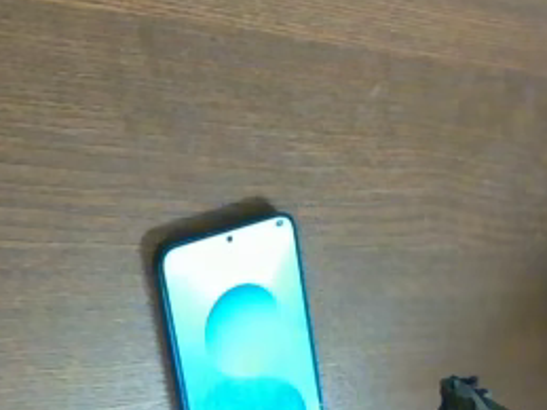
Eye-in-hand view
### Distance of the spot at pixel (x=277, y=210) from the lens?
34.8 cm

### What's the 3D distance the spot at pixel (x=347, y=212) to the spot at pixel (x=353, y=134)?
4.1 cm

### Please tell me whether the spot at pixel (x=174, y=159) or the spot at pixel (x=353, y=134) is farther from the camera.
the spot at pixel (x=353, y=134)

